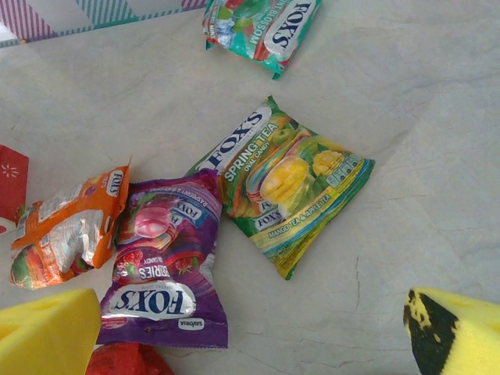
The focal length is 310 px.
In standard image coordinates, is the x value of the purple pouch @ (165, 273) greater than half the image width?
no

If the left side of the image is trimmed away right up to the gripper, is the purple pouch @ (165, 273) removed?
yes

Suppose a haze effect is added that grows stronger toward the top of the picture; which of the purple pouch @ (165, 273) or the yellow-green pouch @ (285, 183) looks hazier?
the yellow-green pouch

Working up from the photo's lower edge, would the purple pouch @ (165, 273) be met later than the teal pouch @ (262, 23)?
no

